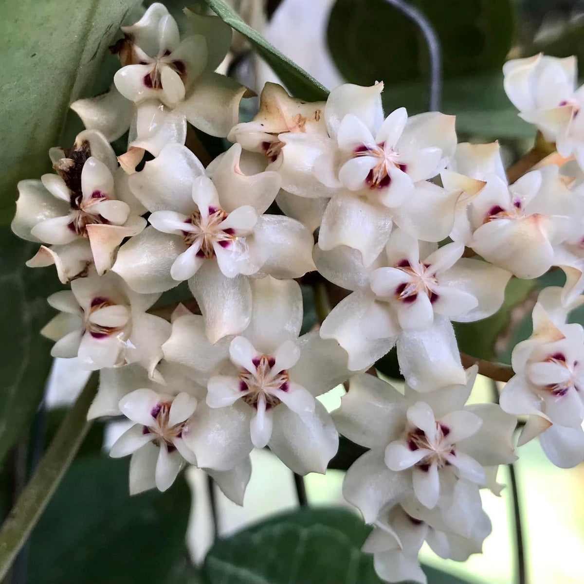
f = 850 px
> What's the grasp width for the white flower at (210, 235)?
0.7 inches
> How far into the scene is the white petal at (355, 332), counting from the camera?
3.1 inches
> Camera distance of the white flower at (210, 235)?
3.0 inches
